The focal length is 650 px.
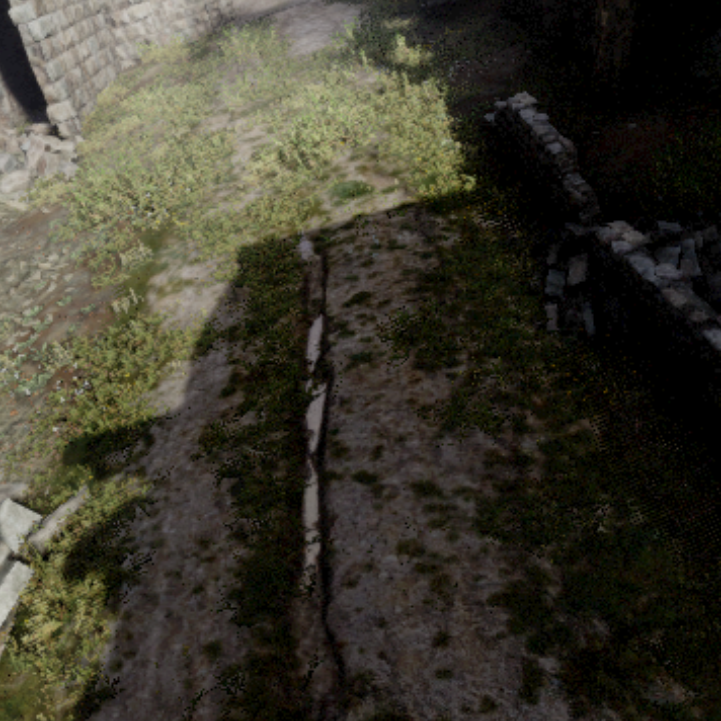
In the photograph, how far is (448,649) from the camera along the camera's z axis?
4.03 meters

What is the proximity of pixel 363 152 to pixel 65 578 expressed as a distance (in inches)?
278

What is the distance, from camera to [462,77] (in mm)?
11132

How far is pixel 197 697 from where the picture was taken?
398cm

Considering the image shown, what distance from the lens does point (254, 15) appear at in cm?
1774

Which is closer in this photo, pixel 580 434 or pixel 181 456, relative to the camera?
pixel 580 434

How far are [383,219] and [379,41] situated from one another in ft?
23.8

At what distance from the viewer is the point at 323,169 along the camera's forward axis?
950 centimetres

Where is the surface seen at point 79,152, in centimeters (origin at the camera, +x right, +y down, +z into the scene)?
(-608, -452, 1308)

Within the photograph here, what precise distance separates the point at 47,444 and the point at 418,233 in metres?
4.64

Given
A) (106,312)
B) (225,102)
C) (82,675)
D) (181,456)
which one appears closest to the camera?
(82,675)

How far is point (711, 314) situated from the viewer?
4.95 m

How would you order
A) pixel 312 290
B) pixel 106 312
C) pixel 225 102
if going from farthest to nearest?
pixel 225 102 → pixel 106 312 → pixel 312 290

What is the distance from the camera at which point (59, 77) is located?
13.1 m

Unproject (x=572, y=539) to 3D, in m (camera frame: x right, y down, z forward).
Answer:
(1.30, 1.12, 4.44)

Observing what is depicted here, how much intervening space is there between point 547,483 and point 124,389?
4.05m

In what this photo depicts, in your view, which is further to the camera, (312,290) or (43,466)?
(312,290)

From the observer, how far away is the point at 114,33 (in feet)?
56.3

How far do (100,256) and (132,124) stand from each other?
18.1 feet

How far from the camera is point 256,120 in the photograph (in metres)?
11.6

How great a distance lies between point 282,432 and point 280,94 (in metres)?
8.83

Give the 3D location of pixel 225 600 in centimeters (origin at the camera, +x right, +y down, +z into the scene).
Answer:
(-96, 166, 451)

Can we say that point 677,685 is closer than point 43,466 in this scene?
Yes
